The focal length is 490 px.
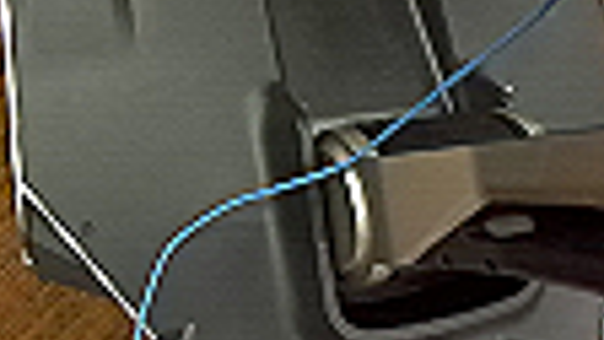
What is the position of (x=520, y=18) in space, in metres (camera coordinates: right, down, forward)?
(0.233, -0.163, 0.538)

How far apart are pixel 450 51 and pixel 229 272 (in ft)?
1.039

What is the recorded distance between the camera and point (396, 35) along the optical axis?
0.516 metres

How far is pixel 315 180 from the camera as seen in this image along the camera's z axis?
392 mm

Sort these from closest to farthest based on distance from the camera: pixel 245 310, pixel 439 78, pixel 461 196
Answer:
pixel 461 196 < pixel 245 310 < pixel 439 78

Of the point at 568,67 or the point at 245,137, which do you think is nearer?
the point at 245,137

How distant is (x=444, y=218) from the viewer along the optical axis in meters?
0.326

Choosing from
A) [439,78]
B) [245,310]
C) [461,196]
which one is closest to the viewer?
[461,196]

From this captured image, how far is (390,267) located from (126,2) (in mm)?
307

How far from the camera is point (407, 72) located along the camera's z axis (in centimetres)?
51.3

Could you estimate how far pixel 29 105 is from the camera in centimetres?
36.8

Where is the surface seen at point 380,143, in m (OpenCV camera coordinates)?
(0.059, -0.021, 0.381)

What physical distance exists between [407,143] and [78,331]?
518 millimetres

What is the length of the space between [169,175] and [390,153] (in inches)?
6.90

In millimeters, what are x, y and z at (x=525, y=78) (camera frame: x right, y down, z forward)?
(233, -97, 531)

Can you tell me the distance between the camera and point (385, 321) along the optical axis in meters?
0.418

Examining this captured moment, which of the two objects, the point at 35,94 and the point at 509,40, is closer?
the point at 35,94

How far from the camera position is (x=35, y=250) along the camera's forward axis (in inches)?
14.10

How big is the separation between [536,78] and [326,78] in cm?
23.4

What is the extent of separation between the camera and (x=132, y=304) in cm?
36.8

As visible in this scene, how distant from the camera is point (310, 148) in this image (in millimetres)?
396

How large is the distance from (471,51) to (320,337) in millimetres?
322

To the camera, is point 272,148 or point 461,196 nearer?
point 461,196
